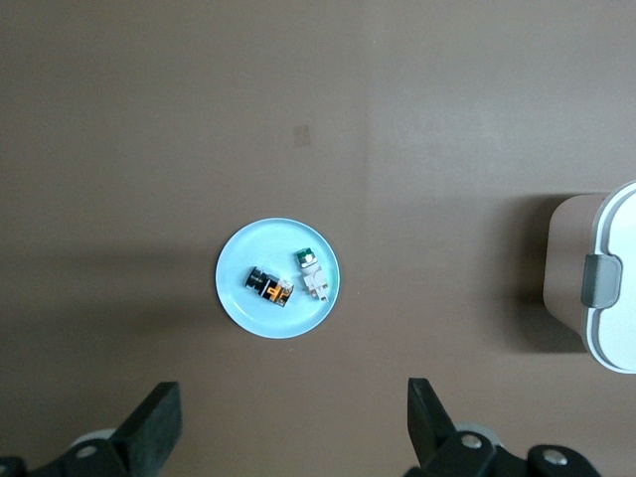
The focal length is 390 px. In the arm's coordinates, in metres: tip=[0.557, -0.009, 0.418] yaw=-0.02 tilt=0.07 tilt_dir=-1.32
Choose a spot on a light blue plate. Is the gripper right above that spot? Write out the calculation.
Light blue plate: pixel (265, 243)
Going straight down, the gripper lands at: (308, 240)
Gap right in the picture ≈ -0.065 m
Gap up in the picture ≈ -0.004 m
Picture right, in the arm's axes = (cos(yaw), sin(yaw)) = (cos(-0.02), sin(-0.02)) = (1.000, -0.020)
Picture up, in the arm's axes = (-sin(yaw), cos(yaw)) = (0.020, 1.000)
Move = gap right * picture right + gap up * picture up = -0.065 * (1.000, -0.020) + (-0.004) * (0.020, 1.000) = (-0.065, -0.003) m
Target = tip + move = (0.557, -0.009) + (-0.065, -0.003) = (0.492, -0.012) m
Distance to move = sqrt((-0.065)^2 + (-0.003)^2) = 0.065 m
Lined up (within 0.02 m)? 0.065 >= 0.02, so no
